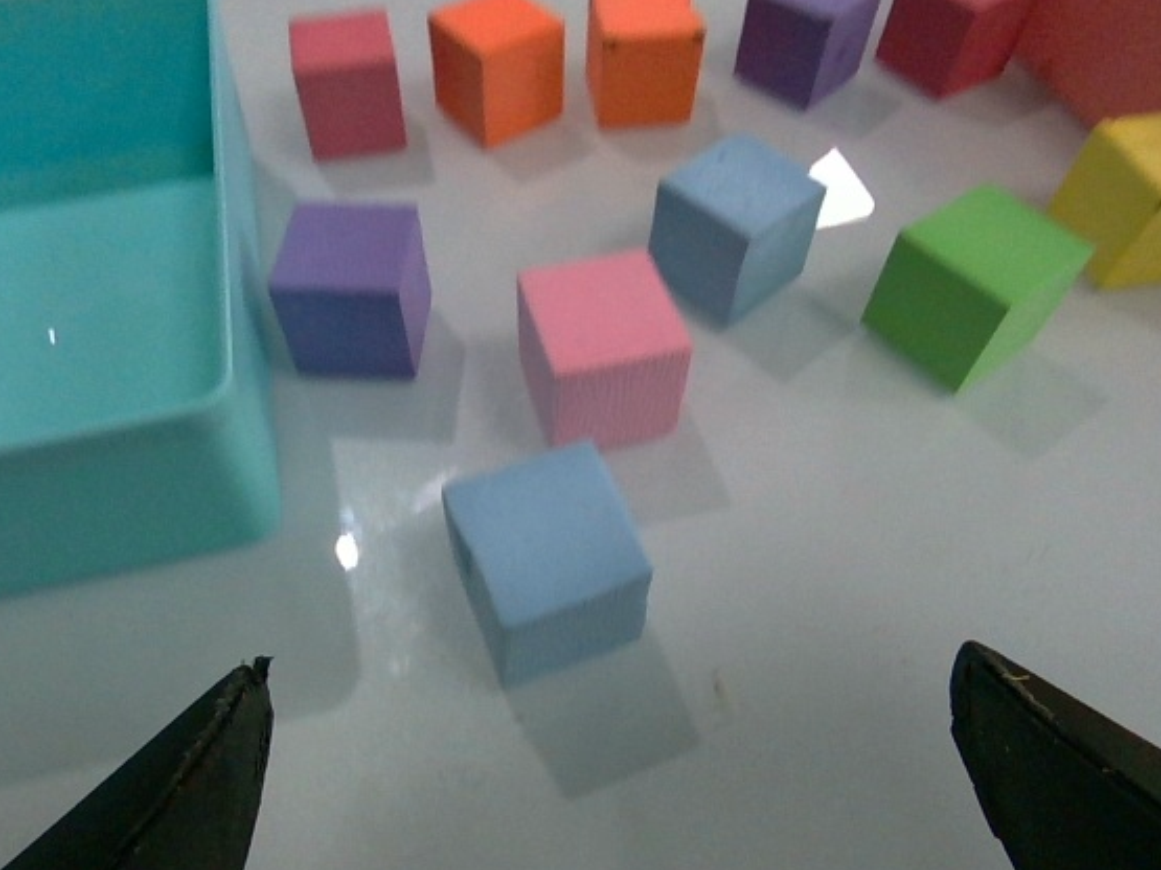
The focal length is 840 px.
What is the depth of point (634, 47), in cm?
47.7
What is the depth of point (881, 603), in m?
0.339
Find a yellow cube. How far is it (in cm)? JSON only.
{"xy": [1118, 197], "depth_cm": 40.7}
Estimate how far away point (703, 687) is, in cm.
32.1
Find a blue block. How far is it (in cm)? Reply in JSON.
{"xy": [549, 557], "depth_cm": 28.2}
